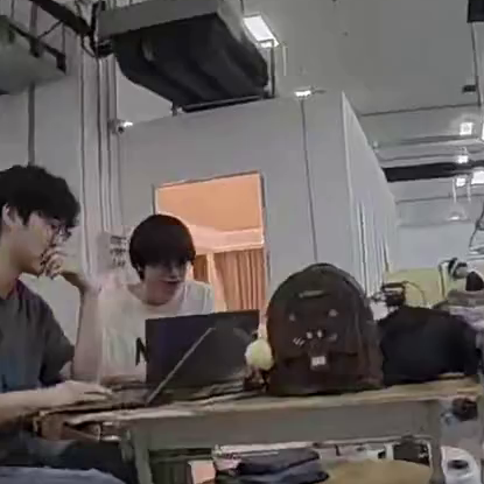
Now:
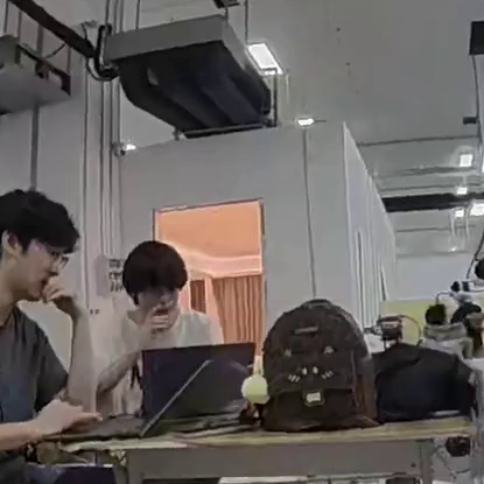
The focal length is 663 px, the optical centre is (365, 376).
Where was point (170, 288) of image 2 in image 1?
[174, 262]
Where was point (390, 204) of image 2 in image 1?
[391, 174]
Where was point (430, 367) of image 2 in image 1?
[436, 330]
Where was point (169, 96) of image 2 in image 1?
[165, 71]
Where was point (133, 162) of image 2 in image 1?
[131, 139]
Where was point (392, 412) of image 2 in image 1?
[398, 374]
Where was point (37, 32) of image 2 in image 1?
[31, 11]
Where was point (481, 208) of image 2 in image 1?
[482, 176]
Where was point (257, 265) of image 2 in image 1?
[258, 238]
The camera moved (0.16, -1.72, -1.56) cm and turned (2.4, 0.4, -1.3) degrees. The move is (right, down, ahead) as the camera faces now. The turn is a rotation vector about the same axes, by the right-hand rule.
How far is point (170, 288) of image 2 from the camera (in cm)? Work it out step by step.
Same point in image 1: (174, 262)
Lens distortion: too large to triangulate
Depth by eye: about 202.1 cm
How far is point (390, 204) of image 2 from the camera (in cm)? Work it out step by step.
Same point in image 1: (391, 174)
Lens distortion: too large to triangulate
Depth by eye: about 806.5 cm
